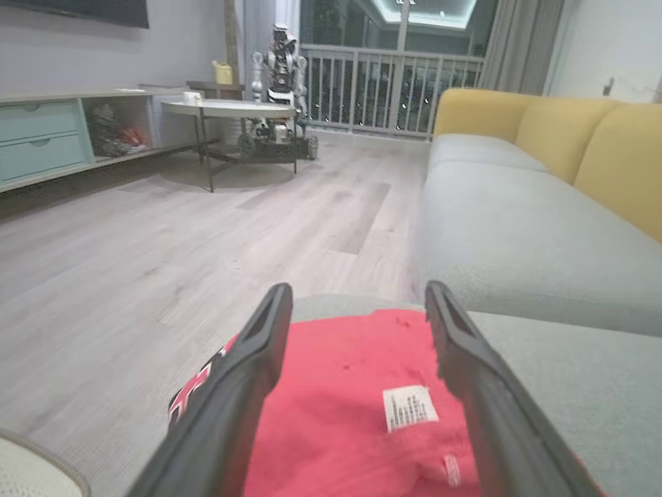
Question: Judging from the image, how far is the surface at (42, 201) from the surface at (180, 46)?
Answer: 170.4 cm

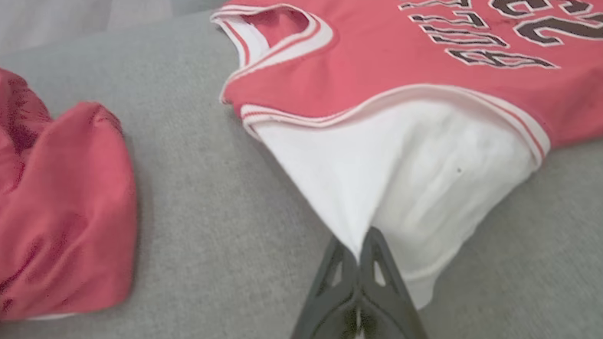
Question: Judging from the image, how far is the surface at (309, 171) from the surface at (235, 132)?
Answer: 10.0 cm

